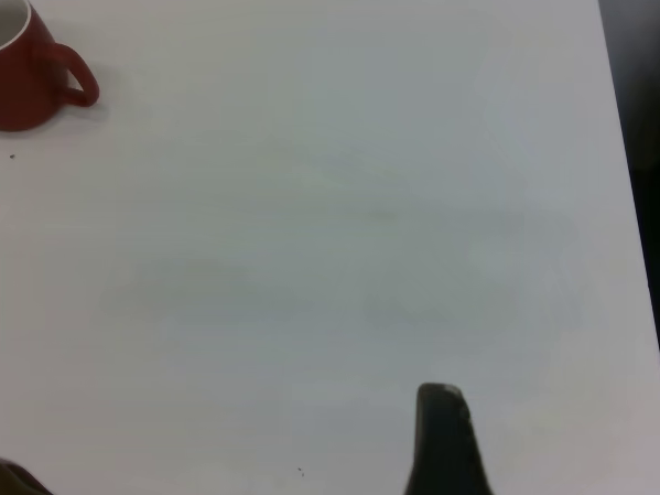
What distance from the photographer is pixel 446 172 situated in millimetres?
568

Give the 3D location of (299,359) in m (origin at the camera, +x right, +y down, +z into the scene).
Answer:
(-0.022, 0.081, 0.484)

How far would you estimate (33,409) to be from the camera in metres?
0.46

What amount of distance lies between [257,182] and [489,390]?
24.7cm

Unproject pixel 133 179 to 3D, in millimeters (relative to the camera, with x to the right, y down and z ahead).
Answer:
(-163, -57, 557)

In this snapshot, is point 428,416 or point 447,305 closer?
point 428,416

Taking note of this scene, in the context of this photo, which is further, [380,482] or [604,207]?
[604,207]

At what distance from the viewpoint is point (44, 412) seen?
46.2cm

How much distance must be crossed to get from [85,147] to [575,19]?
0.47m

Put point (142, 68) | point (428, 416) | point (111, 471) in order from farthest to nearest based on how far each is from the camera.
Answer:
point (142, 68)
point (111, 471)
point (428, 416)

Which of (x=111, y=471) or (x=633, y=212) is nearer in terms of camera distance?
(x=111, y=471)

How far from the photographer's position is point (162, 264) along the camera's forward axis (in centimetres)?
51.9

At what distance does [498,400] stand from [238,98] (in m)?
0.34

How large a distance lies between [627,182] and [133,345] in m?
0.42

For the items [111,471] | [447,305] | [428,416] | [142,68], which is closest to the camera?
[428,416]

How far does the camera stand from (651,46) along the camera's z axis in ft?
3.38

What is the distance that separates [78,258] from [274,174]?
16.9 cm

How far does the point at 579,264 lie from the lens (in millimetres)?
528

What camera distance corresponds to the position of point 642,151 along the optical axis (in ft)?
4.04

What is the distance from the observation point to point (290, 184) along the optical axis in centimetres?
55.8

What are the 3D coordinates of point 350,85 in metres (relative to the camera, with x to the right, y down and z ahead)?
(0.019, -0.148, 0.613)

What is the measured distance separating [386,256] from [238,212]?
125mm

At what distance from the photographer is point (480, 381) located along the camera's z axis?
48.0 cm
